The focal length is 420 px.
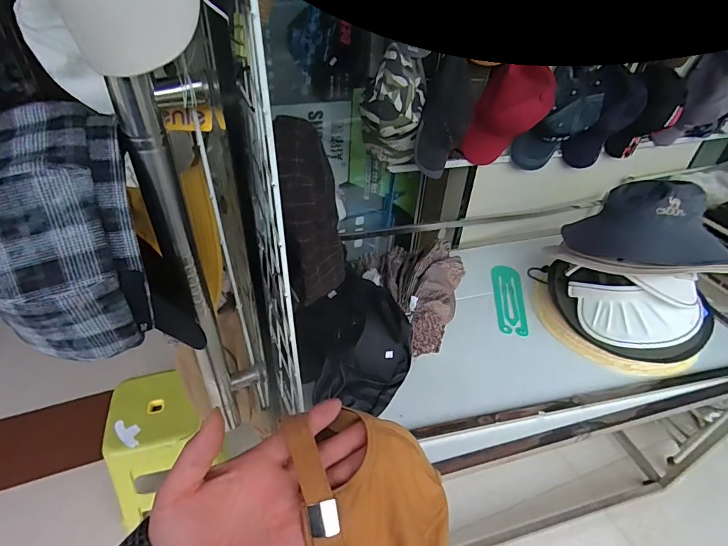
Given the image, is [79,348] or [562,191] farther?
[562,191]

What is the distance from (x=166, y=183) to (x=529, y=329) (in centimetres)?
92.8

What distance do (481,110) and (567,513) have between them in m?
1.273

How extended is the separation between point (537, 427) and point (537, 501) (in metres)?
0.777

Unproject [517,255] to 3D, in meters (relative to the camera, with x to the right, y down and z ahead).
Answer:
(0.455, -0.053, 1.256)

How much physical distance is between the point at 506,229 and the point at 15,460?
1.901m

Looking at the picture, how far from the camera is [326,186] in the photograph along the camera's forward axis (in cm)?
49.9

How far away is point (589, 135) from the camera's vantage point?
3.871 feet

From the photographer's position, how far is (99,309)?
1.068 ft

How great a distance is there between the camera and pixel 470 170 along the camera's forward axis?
3.835 ft

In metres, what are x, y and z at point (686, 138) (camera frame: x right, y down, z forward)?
(1.050, -0.437, 1.397)

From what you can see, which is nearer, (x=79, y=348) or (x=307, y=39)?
(x=79, y=348)

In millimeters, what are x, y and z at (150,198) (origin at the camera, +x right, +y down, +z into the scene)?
(-199, -70, 381)

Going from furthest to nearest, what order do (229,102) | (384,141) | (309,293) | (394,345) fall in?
(384,141) > (394,345) > (309,293) > (229,102)

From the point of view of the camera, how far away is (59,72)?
435 mm

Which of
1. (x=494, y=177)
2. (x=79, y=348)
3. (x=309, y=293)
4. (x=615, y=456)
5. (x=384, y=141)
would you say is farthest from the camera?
(x=615, y=456)

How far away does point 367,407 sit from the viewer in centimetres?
83.5

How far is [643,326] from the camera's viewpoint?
0.952m

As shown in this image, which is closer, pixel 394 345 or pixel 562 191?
pixel 394 345

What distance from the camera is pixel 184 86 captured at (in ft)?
1.103

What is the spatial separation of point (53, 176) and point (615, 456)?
172.1cm

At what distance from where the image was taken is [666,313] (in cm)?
94.6

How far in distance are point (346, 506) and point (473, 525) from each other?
1.348 m
